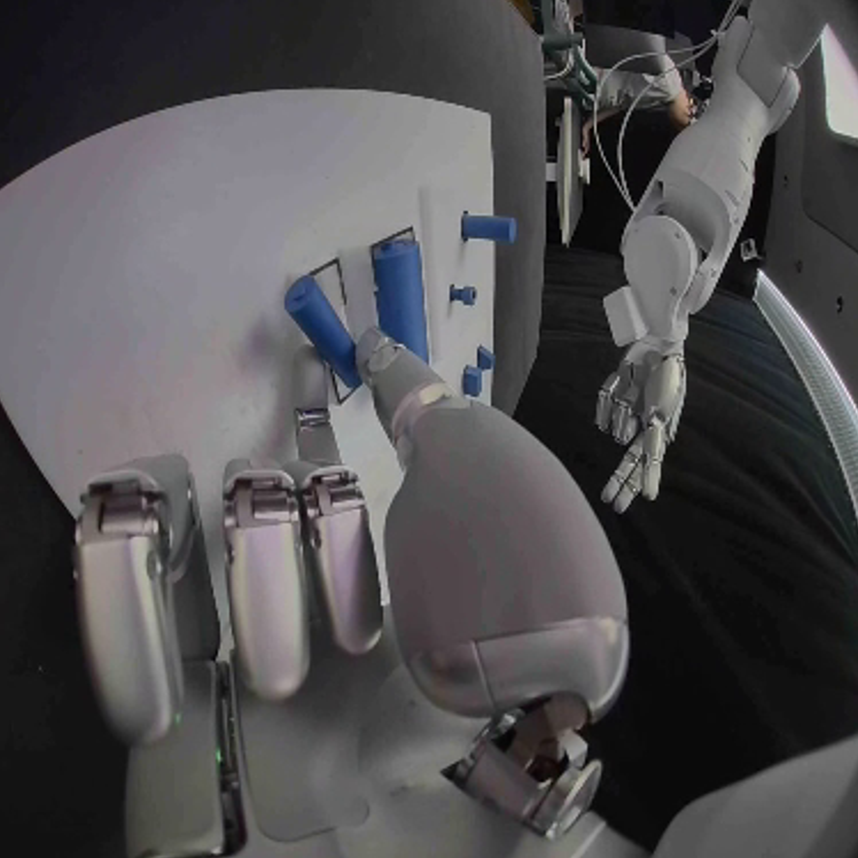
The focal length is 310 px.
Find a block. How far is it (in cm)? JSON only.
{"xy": [395, 285], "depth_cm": 14.5}
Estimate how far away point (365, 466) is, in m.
0.20
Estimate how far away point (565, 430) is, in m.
1.00
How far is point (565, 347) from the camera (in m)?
1.34
